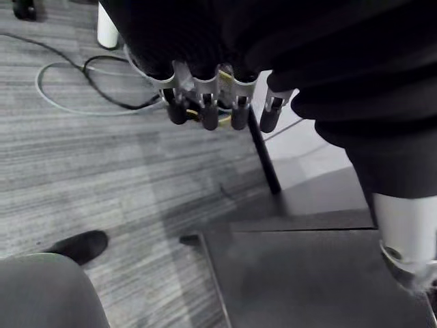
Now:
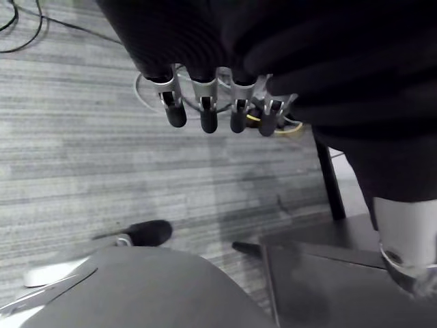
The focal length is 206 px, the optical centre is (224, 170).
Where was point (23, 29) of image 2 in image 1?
out of view
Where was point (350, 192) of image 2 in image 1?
[283, 170]
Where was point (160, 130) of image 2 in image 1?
[77, 132]
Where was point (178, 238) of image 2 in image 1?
[117, 246]
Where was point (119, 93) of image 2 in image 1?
[17, 93]
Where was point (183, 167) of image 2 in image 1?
[112, 169]
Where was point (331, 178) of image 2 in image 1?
[266, 160]
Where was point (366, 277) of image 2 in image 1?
[274, 241]
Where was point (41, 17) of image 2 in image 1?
out of view
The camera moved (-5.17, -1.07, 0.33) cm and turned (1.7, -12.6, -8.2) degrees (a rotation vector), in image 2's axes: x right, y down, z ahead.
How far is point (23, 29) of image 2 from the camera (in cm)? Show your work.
Match in image 1: out of view, so can't triangulate
Estimated depth ≈ 54.4 cm
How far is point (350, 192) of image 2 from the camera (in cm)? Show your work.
Match in image 1: (283, 170)
Lens distortion: small
Without the rotation = (283, 170) rotated by (-1.7, 12.6, 8.2) degrees = (335, 189)
Shift in x = 335 - 350 = -15 px
Pixels from centre = 335 - 224 = 111 px
Depth = (focal length * move right - pixels from centre * move ahead) / shift = (206 * (-5.17) - 111 * 0.33) / (-15) = (-1065.02 - 36.63) / (-15) = -1101.65 / (-15) = 73.4 cm
